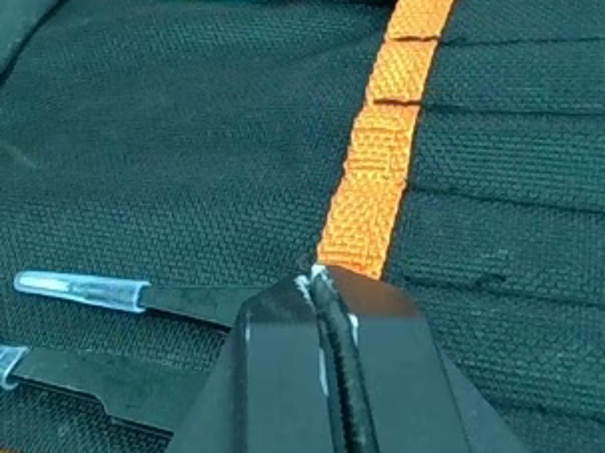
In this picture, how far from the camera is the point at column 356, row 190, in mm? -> It's about 123 millimetres away.
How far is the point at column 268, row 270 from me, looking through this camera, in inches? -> 4.6 inches from the camera.
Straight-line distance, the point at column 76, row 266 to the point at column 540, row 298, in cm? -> About 7.0 centimetres.
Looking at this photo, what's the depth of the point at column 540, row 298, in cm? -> The point at column 540, row 298 sits about 10.8 centimetres away.
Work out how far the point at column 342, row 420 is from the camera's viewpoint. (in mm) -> Somewhere near 69 millimetres.
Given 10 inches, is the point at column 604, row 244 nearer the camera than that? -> yes
